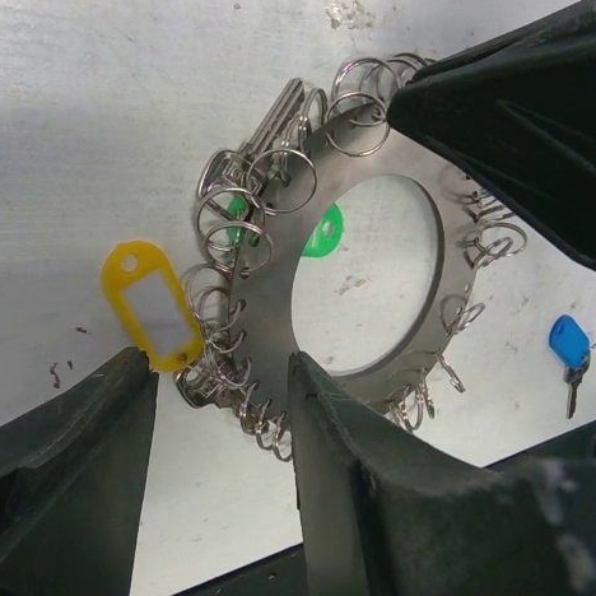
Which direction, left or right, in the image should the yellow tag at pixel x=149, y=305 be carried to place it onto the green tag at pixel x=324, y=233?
Right.
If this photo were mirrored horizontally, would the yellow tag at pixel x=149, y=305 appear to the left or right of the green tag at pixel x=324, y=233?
Right.
